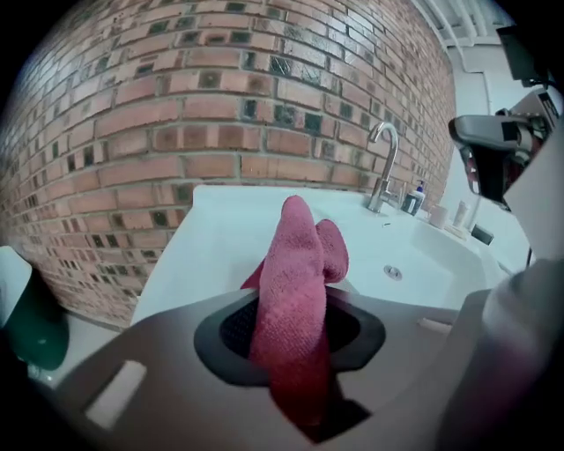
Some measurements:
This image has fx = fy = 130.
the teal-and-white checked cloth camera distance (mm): teal-and-white checked cloth not found
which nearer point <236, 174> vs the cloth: cloth
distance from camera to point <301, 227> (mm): 98
